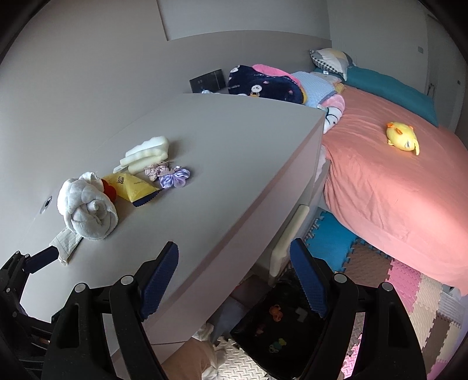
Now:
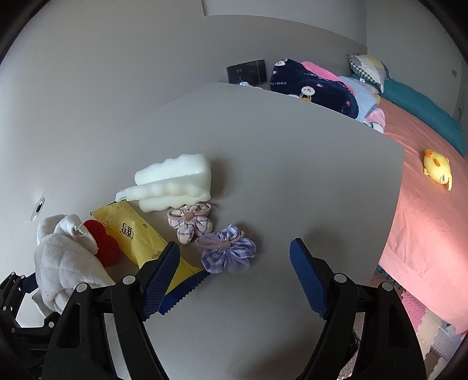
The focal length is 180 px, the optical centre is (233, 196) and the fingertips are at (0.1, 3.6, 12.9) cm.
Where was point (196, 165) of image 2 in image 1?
[160, 141]
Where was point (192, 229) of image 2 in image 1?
[157, 171]
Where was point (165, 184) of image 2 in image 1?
[142, 151]
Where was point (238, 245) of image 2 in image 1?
[179, 171]
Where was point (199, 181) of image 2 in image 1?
[161, 147]
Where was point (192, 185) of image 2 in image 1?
[157, 149]
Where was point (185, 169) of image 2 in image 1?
[154, 143]
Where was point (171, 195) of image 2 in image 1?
[146, 157]
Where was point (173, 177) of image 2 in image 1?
[147, 148]
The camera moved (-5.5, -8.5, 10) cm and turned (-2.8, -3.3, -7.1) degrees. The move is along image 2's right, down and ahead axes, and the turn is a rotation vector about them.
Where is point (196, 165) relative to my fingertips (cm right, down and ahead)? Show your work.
In image 1: (160, 141)
Lens distortion: too large to triangulate
Estimated depth ≈ 16.0 cm
Right of the camera = (x − centre x) × depth / focal length = (196 − 233) × 16.0 / 180 = -3.3 cm
Down from the camera = (y − centre y) × depth / focal length = (165 − 196) × 16.0 / 180 = -2.8 cm
From the fingertips = (right, down, depth) − fingertips = (-3.3, -2.8, 16.0) − (0.1, 3.6, 12.9) = (-3.4, -6.4, 3.1) cm
Would the fingertips close on that exact spot? no
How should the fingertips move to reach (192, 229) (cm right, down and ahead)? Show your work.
In image 1: (157, 171)
Lens distortion: small
Corrected for the turn = (157, 171) rotated by (2.8, 3.3, 7.1) degrees = (172, 154)
Shift in y = 154 − 229 = -75 px
Pixels from centre = 154 − 196 = -42 px
Depth = (focal length × move down − pixels from centre × move ahead) / shift = (180 × (-8.5) − (-42) × 10) / (-75) = (-1530 − (-420)) / (-75) = -1110 / (-75) = 14.8 cm
Right of the camera ≈ -3.5 cm
Down from the camera ≈ 2.8 cm
From the fingertips = (right, down, depth) − fingertips = (-3.5, 2.8, 14.8) − (0.1, 3.6, 12.9) = (-3.6, -0.8, 1.9) cm
Would the fingertips close on that exact spot? no
